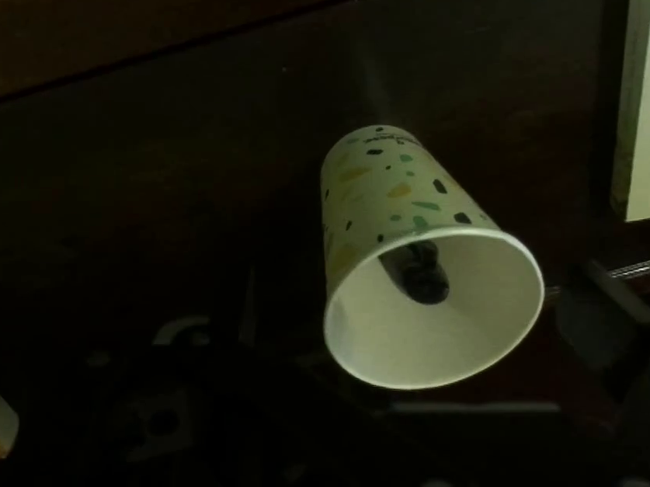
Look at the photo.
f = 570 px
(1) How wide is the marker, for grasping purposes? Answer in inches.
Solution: 0.6
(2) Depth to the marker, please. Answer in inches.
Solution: 7.6
